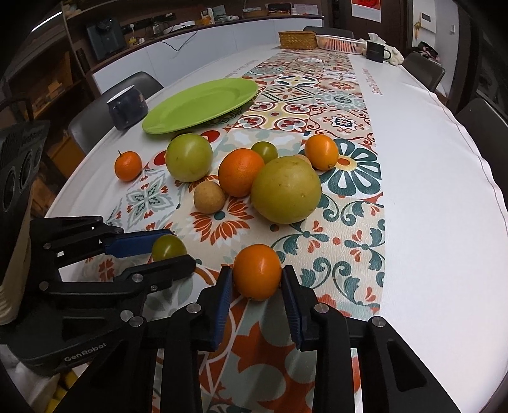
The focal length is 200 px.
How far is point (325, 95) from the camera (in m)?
0.28
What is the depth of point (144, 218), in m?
0.18
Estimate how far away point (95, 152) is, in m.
0.33
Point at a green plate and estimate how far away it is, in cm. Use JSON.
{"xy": [203, 102], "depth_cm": 31.4}
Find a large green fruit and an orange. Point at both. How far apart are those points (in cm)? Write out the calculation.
Large green fruit: pixel (286, 188), depth ≈ 12.4 cm
Orange: pixel (256, 267), depth ≈ 10.9 cm
Difference across the image ≈ 5.1 cm
Depth difference = 12.4 − 10.9 = 1.5 cm
Straight-line distance = √(difference across the image² + depth difference²) = √(5.1² + 1.5²) = 5.3 cm
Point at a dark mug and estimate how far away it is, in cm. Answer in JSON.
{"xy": [127, 106], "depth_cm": 30.4}
